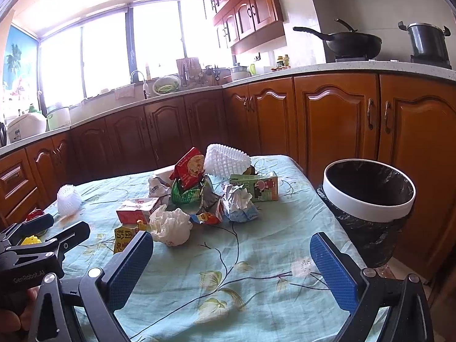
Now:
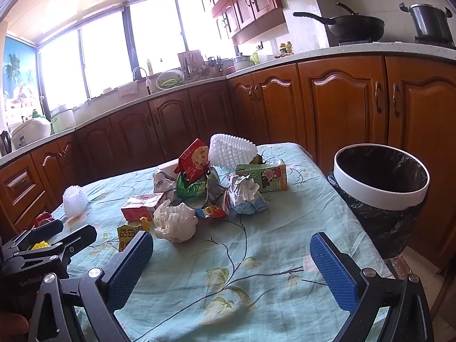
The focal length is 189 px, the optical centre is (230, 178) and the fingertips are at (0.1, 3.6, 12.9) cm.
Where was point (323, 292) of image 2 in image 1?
[310, 295]
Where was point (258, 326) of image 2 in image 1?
[249, 325]
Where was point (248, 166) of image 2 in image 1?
[242, 176]
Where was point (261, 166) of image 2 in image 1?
[254, 177]
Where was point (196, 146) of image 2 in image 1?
[192, 155]
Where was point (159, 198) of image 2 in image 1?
[155, 202]
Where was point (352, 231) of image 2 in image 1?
[339, 240]
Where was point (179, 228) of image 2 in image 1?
[174, 232]
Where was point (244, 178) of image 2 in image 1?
[238, 188]
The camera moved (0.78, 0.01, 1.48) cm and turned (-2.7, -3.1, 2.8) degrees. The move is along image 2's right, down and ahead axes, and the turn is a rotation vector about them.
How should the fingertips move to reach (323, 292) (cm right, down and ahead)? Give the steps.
Same point in image 1: (310, 295)
Lens distortion: too large to triangulate
Estimated depth ≈ 13.9 cm
Right of the camera ≈ 8.8 cm
Down from the camera ≈ 10.9 cm
Offset = (right, down, depth) − fingertips = (8.8, 10.9, 13.9) − (0.1, 3.6, 12.9) = (8.7, 7.3, 1.0) cm
If I closed now, would that point be between the fingertips? no
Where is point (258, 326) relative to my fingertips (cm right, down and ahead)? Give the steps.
Same point in image 1: (249, 325)
Lens distortion: large, but it mostly cancels out here
With the camera's turn undone = (249, 325) rotated by (2.7, 3.1, -2.8) degrees = (265, 311)
Parallax in y = 311 − 326 = -15 px
Pixels from centre = 311 − 178 = 133 px
Depth = (focal length × move down − pixels from centre × move ahead) / parallax = (189 × 0.01 − 133 × 1.48) / (-15) = (1.89 − 196.84) / (-15) = -194.95 / (-15) = 13.0 cm
Right of the camera ≈ 2.6 cm
Down from the camera ≈ 13.4 cm
Offset = (right, down, depth) − fingertips = (2.6, 13.4, 13.0) − (0.1, 3.6, 12.9) = (2.5, 9.8, 0.1) cm
If I closed now, would that point be between the fingertips? no
